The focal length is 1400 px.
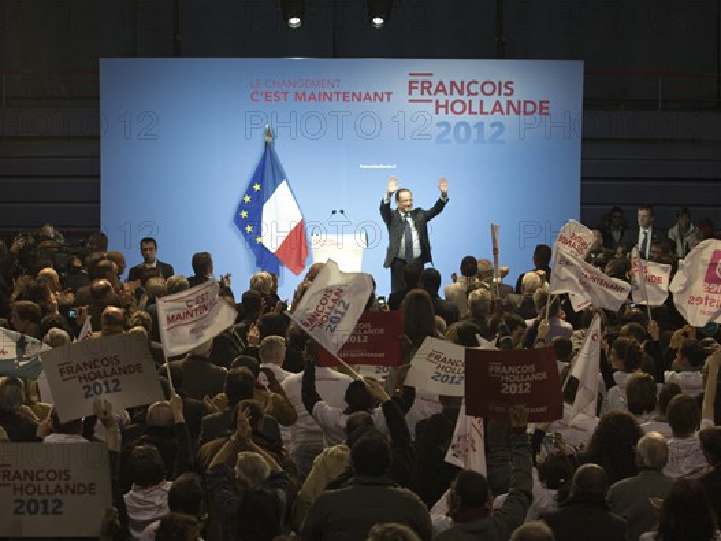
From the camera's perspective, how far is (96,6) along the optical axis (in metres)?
21.7

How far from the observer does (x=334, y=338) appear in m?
7.87

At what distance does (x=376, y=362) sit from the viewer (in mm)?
8296

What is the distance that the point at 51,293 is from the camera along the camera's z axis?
11182mm

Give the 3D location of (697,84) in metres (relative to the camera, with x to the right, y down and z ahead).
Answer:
(5.21, -2.88, 21.59)

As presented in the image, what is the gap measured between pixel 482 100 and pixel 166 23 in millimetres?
5854

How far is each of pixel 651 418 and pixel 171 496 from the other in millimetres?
2891

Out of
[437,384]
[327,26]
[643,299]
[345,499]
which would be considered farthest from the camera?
[327,26]

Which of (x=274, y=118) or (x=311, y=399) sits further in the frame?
(x=274, y=118)

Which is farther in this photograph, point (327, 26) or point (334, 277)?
point (327, 26)

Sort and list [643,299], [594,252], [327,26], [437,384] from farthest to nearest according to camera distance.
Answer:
[327,26] → [594,252] → [643,299] → [437,384]

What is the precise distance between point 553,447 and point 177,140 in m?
12.0

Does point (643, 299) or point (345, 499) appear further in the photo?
point (643, 299)

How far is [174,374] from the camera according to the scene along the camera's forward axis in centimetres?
809

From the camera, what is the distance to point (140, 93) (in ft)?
60.4

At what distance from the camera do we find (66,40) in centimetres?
2174

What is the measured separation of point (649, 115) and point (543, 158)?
9.49ft

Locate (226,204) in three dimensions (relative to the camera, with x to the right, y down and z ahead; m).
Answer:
(-1.76, -0.86, 18.42)

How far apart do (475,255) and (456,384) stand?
1083 cm

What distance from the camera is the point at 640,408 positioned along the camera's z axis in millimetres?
7547

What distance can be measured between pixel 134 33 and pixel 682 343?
14.6 m

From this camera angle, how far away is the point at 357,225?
1822 centimetres

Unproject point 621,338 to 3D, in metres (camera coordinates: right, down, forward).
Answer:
(1.65, 0.43, 8.81)
